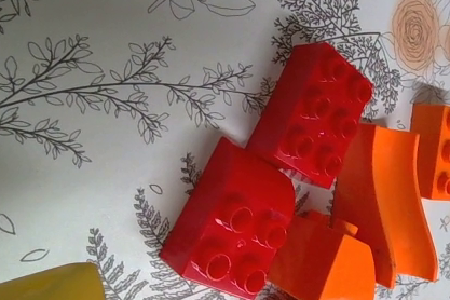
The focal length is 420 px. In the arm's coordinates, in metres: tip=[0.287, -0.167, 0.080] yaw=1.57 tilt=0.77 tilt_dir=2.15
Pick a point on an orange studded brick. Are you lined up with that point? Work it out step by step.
Orange studded brick: at (447, 149)
Going straight down, the gripper lands at: (195, 227)
Offset right in the picture: about 0.134 m
Offset up in the picture: about 0.014 m
Picture right, in the arm's axes = (cos(yaw), sin(yaw)) = (cos(1.57), sin(1.57)) = (0.001, 1.000)
Picture up, in the arm's axes = (-sin(yaw), cos(yaw)) = (-1.000, 0.001)
Move = offset right * picture right + offset up * picture up = 0.134 * (0.001, 1.000) + 0.014 * (-1.000, 0.001) = (-0.014, 0.134) m
New position = tip + move = (0.287, -0.167) + (-0.014, 0.134) = (0.273, -0.033) m
Length of the move = sqrt((-0.014)^2 + 0.134^2) = 0.135 m
Lined up (within 0.02 m)? 0.135 >= 0.02, so no
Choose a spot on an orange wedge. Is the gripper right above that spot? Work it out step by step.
Orange wedge: at (324, 267)
Going straight down, the gripper lands at: (195, 227)
Offset right in the picture: about 0.044 m
Offset up in the picture: about -0.020 m
Picture right, in the arm's axes = (cos(yaw), sin(yaw)) = (cos(1.57), sin(1.57)) = (0.001, 1.000)
Picture up, in the arm's axes = (-sin(yaw), cos(yaw)) = (-1.000, 0.001)
Move = offset right * picture right + offset up * picture up = 0.044 * (0.001, 1.000) + (-0.020) * (-1.000, 0.001) = (0.020, 0.044) m
New position = tip + move = (0.287, -0.167) + (0.020, 0.044) = (0.307, -0.123) m
Length of the move = sqrt(0.020^2 + 0.044^2) = 0.048 m
Lined up (within 0.02 m)? 0.048 >= 0.02, so no
